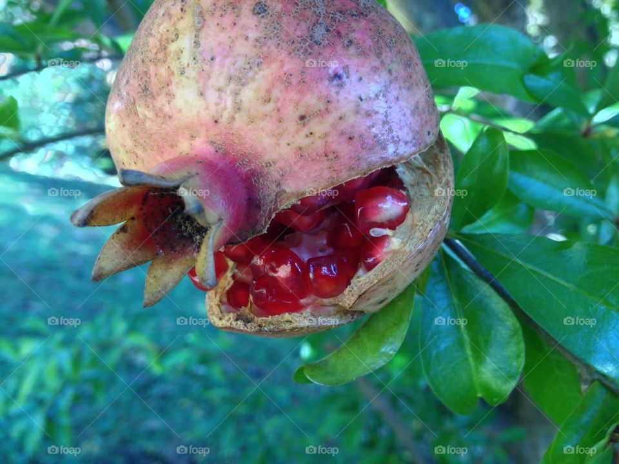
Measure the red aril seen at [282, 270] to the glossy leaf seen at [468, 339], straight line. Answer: The 3D distance between the red aril seen at [282, 270] and the glossy leaf seen at [468, 339] comes to 5.0 cm.
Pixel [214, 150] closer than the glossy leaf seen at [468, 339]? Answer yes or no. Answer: yes
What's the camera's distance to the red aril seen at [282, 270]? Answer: The distance between the lens and the red aril seen at [282, 270] is 18.4 cm.
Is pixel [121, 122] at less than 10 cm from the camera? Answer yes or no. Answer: no
